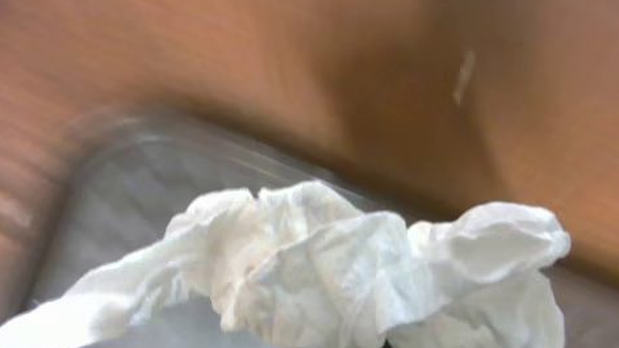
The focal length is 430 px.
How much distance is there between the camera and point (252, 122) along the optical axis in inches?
8.30

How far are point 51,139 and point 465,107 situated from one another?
0.662 feet

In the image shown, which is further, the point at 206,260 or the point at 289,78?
the point at 289,78

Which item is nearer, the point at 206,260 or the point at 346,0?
the point at 206,260

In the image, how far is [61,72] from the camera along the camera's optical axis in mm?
209

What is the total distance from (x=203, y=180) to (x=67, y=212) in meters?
0.065

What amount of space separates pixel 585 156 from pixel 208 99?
0.196 meters

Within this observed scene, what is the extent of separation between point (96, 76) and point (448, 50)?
173 mm

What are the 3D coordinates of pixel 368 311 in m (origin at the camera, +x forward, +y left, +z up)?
(0.081, -0.011, -0.027)

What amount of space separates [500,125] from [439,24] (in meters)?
0.060

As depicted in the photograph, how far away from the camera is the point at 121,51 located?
0.210m

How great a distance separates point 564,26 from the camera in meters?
0.216

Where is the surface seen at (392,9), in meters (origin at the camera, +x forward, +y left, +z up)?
(0.214, -0.042, 0.083)

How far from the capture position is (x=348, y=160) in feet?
0.695

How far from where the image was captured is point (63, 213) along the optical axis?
20.7 cm

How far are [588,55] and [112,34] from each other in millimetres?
241

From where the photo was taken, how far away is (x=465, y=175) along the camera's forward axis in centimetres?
21.4

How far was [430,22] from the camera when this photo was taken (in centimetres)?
21.4

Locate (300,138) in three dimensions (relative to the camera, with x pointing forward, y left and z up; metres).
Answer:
(0.211, 0.004, 0.017)

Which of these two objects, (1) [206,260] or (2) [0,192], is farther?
(2) [0,192]

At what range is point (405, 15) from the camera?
0.702 feet
